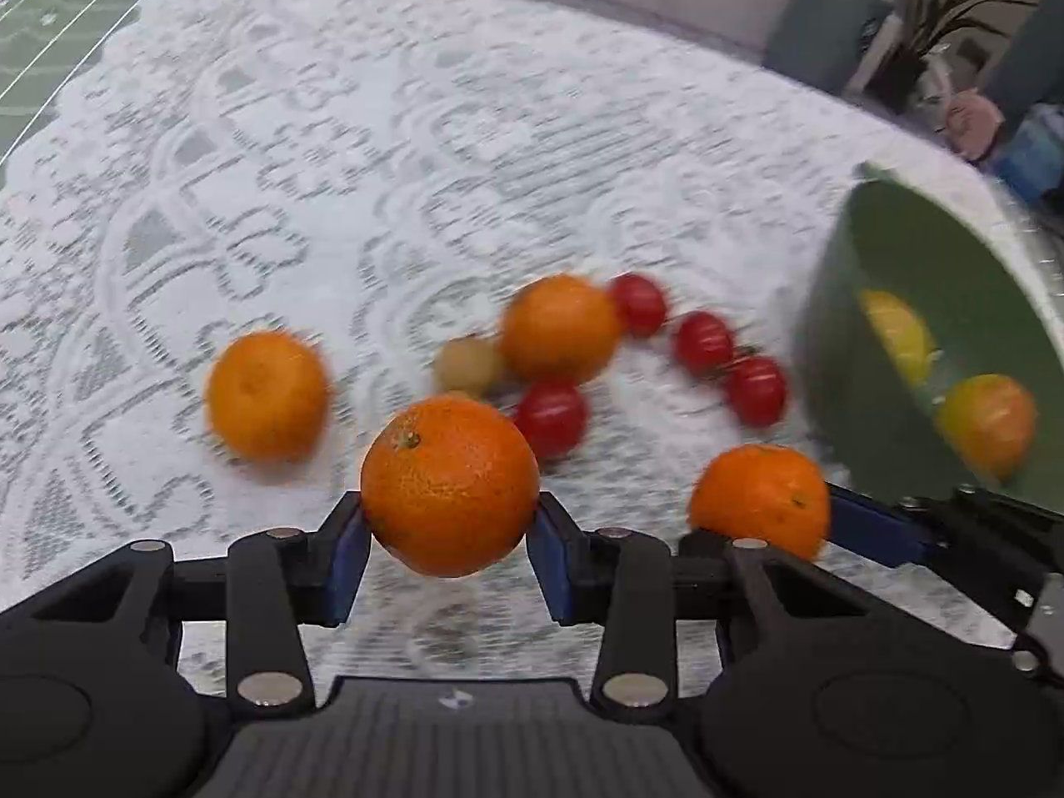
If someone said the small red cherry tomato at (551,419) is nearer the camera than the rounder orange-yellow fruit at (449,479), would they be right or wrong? wrong
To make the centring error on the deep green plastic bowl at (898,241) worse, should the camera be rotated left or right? left
